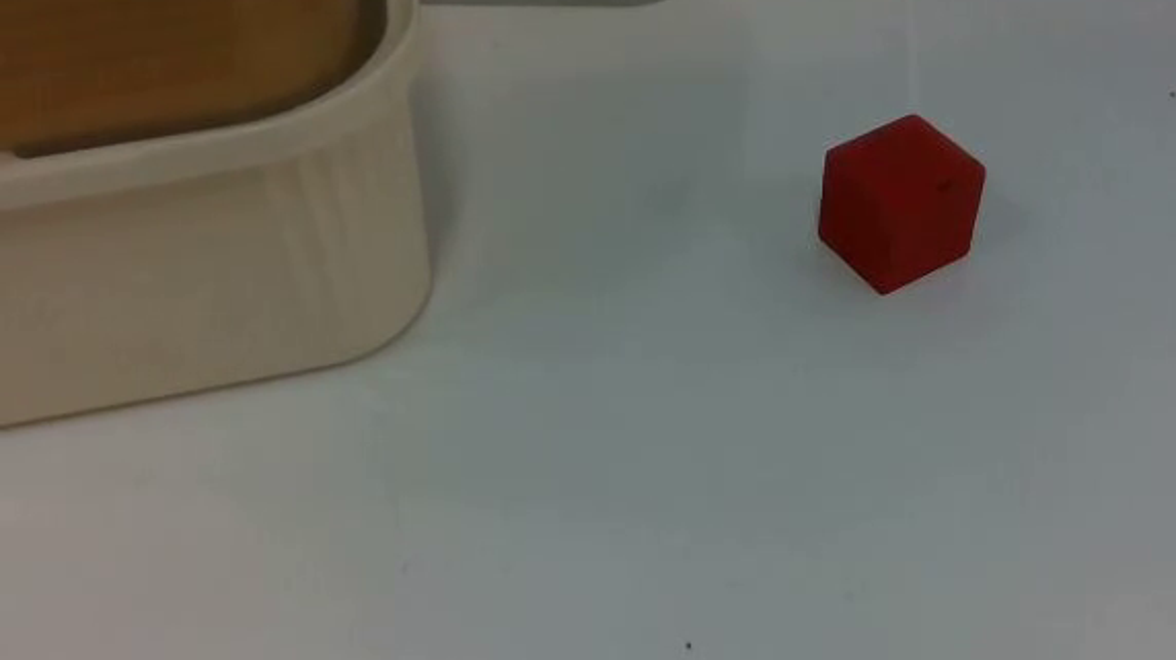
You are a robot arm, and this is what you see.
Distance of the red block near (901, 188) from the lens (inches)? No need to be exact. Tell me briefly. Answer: Seen from the camera, the red block near (901, 188) lies at a depth of 21 in.
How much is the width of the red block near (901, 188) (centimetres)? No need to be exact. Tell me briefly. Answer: From the image, the width of the red block near (901, 188) is estimated at 8 cm.
